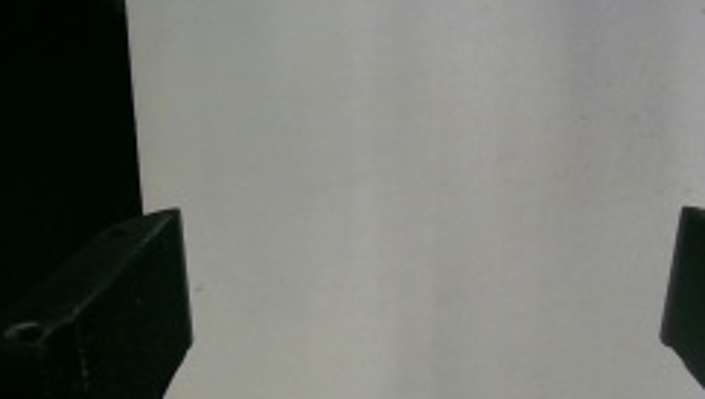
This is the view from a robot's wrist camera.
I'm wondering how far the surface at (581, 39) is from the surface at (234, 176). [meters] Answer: 0.143 meters
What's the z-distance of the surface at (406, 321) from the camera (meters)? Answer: 0.245 meters
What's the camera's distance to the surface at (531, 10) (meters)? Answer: 0.241 meters
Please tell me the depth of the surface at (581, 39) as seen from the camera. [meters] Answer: 0.240 meters
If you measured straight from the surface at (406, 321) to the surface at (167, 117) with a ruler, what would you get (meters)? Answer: 0.122 meters
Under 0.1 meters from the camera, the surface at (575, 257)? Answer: nope
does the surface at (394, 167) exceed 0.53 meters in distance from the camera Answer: nope
